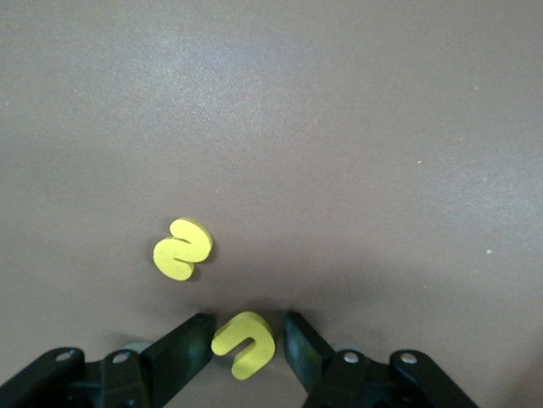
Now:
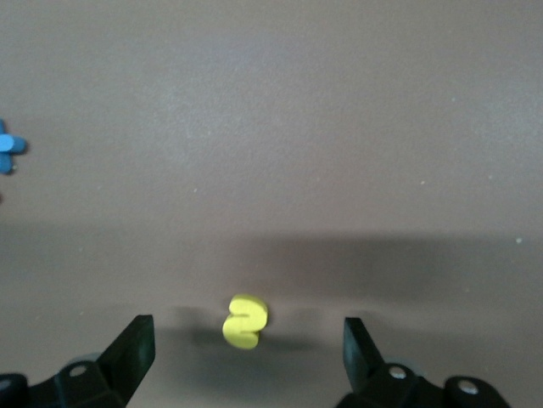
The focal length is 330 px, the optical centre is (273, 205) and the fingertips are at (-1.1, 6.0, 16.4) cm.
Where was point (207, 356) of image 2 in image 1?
[129, 273]
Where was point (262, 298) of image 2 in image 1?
[210, 231]
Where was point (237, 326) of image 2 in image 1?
[173, 251]
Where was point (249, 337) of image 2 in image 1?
[182, 267]
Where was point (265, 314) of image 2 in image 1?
[209, 247]
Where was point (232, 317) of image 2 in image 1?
[171, 238]
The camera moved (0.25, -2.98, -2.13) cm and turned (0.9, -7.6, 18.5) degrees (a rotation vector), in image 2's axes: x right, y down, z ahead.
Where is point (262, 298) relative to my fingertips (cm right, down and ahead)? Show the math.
Same point in image 1: (210, 231)
Lens distortion: small
Corrected for the turn = (210, 231) rotated by (-0.9, 7.6, -18.5) degrees = (266, 247)
Disparity in y = 247 − 298 = -51 px
Pixels from centre = 247 − 205 = 42 px
Depth = (focal length × move down − pixels from centre × move ahead) / disparity = (330 × (-2.98) − 42 × (-2.13)) / (-51) = (-983.4 − (-89.46)) / (-51) = -893.94 / (-51) = 17.5 cm
Right of the camera = (x − centre x) × depth / focal length = (262 − 273) × 17.5 / 330 = -0.6 cm
Down from the camera = (y − centre y) × depth / focal length = (298 − 205) × 17.5 / 330 = 4.9 cm
From the fingertips = (right, down, depth) − fingertips = (-0.6, 4.9, 17.5) − (-1.1, 6.0, 16.4) = (0.5, -1.1, 1.1) cm
Is that point where the fingertips would close? maybe
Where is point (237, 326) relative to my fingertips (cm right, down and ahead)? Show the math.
Same point in image 1: (173, 251)
Lens distortion: small
Corrected for the turn = (173, 251) rotated by (-0.9, 7.6, -18.5) degrees = (238, 277)
Disparity in y = 277 − 326 = -49 px
Pixels from centre = 277 − 205 = 72 px
Depth = (focal length × move down − pixels from centre × move ahead) / disparity = (330 × (-2.98) − 72 × (-2.13)) / (-49) = (-983.4 − (-153.36)) / (-49) = -830.04 / (-49) = 16.9 cm
Right of the camera = (x − centre x) × depth / focal length = (237 − 273) × 16.9 / 330 = -1.8 cm
Down from the camera = (y − centre y) × depth / focal length = (326 − 205) × 16.9 / 330 = 6.2 cm
From the fingertips = (right, down, depth) − fingertips = (-1.8, 6.2, 16.9) − (-1.1, 6.0, 16.4) = (-0.7, 0.2, 0.5) cm
Is that point where the fingertips would close? yes
